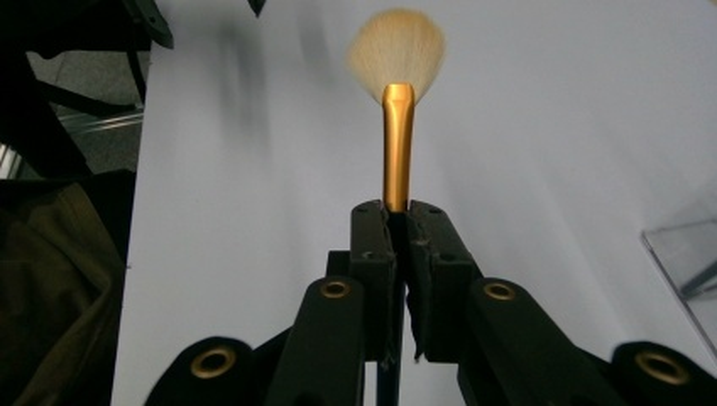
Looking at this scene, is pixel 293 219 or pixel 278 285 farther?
pixel 293 219

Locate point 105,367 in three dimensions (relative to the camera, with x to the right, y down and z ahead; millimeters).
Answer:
(-198, 130, 287)

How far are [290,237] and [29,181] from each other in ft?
1.05

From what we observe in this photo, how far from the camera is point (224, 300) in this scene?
0.22 meters

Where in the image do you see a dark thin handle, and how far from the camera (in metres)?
(388, 381), 0.089 metres

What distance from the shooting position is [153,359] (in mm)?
202

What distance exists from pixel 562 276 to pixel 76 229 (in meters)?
0.40

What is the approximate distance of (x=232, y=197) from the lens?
255 millimetres

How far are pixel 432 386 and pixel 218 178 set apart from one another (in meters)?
0.19

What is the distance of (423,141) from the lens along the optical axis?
0.877ft

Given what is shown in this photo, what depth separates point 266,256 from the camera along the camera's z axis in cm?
22.9

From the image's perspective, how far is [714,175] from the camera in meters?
0.24

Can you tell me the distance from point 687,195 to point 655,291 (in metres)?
0.07

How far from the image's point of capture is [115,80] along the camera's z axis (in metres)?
1.31

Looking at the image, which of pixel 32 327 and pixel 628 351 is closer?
pixel 628 351

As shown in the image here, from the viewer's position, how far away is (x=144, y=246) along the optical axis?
24.0cm

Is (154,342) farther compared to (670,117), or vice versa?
(670,117)

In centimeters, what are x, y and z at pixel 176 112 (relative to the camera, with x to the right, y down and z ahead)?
(-15.0, -7.5, 30.2)
